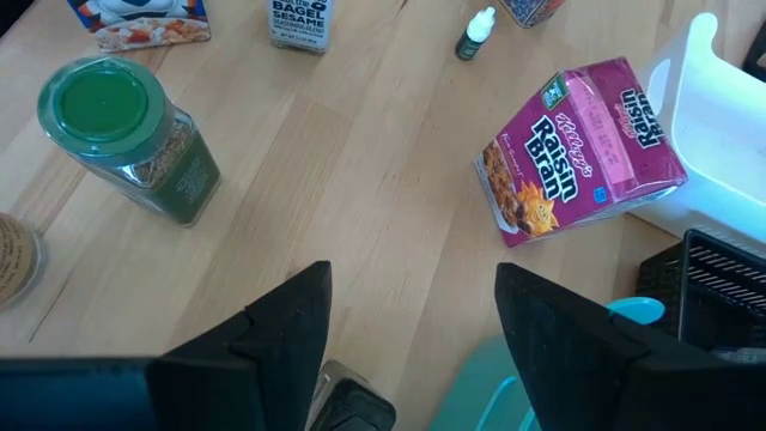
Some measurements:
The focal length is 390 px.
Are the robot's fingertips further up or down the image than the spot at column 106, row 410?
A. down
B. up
B.
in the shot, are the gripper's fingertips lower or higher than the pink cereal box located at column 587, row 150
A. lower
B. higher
A.
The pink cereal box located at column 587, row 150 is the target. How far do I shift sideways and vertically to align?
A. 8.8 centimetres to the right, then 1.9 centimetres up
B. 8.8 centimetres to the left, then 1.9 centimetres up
A.
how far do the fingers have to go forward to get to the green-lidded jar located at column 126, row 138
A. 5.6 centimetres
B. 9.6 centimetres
A.
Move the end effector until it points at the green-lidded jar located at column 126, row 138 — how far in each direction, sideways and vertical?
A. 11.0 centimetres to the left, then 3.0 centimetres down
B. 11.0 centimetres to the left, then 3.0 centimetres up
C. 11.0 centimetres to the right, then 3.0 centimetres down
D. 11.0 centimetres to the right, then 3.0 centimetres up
B.
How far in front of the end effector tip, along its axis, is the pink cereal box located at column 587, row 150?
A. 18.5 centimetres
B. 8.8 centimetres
B.
